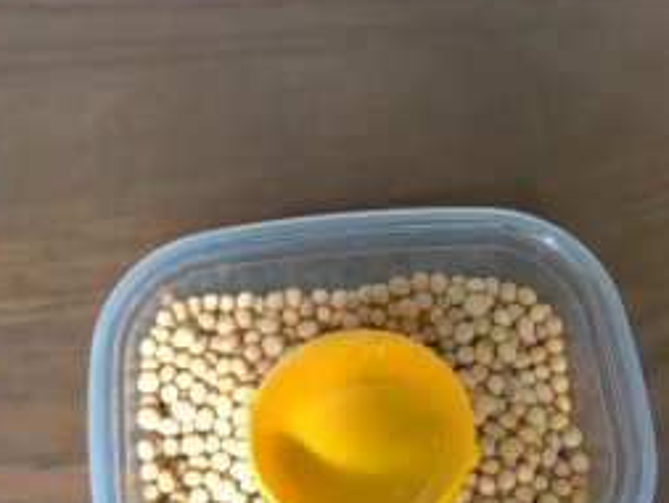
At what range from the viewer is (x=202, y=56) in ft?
1.253

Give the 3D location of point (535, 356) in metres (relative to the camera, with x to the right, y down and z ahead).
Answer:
(0.064, 0.034, 0.278)

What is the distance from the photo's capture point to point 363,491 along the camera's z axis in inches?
9.57

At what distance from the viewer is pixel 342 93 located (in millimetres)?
376

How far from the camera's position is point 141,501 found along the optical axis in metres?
0.241

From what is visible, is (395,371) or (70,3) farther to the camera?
(70,3)

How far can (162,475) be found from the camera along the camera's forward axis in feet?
0.821

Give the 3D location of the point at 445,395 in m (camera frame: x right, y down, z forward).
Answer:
(0.032, 0.042, 0.250)

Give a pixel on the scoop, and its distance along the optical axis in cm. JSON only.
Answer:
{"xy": [360, 435], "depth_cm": 25.3}

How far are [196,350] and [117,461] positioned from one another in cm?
4.5

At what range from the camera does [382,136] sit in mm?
367

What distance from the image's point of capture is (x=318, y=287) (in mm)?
285

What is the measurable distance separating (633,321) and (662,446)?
1.92 inches

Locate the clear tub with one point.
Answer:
[596, 329]

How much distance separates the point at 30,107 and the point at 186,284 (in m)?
0.150

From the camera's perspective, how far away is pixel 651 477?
23.6 centimetres

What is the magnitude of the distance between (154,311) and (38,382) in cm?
8.2

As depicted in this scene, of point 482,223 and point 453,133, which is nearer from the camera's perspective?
point 482,223

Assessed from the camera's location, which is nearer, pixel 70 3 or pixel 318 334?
pixel 318 334
